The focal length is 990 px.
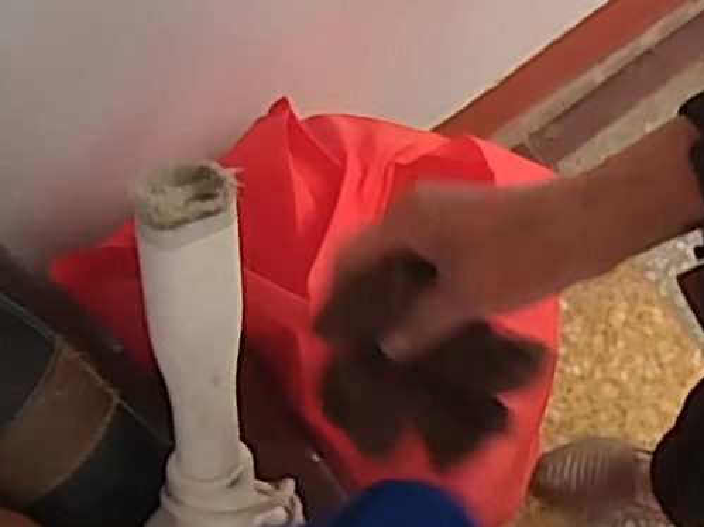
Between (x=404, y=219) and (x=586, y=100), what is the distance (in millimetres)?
1070

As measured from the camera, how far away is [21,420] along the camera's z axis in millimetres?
497

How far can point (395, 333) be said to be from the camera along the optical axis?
0.452 m

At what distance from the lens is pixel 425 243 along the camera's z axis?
425 mm

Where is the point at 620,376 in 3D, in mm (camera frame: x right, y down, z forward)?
(360, 153, 1330)

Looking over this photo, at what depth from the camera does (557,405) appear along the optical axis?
1328mm

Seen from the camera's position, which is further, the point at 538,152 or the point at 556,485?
the point at 538,152

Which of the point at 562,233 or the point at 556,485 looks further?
the point at 556,485

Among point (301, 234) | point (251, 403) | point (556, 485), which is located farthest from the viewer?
point (556, 485)

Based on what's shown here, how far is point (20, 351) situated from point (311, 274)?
0.174 m

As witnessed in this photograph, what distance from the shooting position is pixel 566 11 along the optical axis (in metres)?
1.141

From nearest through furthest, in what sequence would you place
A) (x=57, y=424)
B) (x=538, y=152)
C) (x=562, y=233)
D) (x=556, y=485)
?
(x=562, y=233) → (x=57, y=424) → (x=556, y=485) → (x=538, y=152)

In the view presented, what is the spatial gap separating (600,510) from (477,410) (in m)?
0.899

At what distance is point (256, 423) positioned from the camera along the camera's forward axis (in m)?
0.669

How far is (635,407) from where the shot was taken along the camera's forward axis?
132.3 cm

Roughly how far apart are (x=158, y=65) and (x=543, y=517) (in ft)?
2.828

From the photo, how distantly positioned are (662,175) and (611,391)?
0.991 meters

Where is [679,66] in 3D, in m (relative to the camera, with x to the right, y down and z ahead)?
(0.473, -0.284, 1.427)

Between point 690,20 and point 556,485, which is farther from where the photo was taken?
point 690,20

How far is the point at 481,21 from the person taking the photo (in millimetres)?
1100

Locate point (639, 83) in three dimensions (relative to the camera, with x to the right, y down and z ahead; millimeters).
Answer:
(415, -259, 1426)

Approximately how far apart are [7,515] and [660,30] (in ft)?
3.967

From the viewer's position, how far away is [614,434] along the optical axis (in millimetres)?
1318
